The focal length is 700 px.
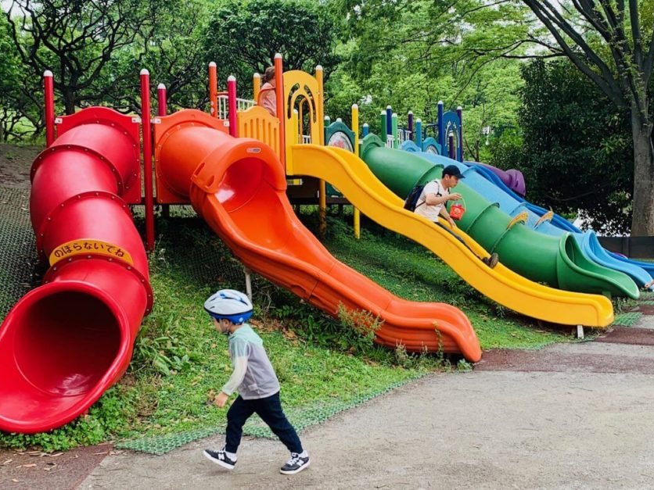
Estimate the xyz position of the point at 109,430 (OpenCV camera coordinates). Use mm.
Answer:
(-1539, 1316, 4938)

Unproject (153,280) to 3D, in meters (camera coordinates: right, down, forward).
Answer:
(-2.01, 0.41, 8.11)

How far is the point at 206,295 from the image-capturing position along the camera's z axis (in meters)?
8.22

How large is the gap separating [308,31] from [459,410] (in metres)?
19.5

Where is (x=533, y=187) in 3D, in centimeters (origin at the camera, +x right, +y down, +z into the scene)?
(622, -172, 2112)

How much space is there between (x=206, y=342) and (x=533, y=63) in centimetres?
1794

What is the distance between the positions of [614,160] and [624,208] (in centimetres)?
219

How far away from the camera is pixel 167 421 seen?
5181 millimetres

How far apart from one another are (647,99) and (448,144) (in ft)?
16.9

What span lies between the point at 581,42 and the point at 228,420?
52.2 feet

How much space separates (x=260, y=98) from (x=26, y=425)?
6991mm

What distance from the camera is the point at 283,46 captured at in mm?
23481

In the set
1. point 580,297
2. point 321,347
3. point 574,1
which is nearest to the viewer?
point 321,347

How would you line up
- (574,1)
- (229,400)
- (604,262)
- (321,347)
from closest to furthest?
1. (229,400)
2. (321,347)
3. (604,262)
4. (574,1)

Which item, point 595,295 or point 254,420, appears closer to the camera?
point 254,420

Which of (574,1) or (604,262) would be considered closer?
(604,262)

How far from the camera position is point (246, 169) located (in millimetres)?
8904

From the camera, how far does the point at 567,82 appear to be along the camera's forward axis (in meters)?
20.7

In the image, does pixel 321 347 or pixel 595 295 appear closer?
pixel 321 347

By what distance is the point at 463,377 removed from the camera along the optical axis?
274 inches

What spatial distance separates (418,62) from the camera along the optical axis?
19.6 meters

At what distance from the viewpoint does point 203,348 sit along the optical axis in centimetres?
664

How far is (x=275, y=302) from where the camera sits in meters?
8.56
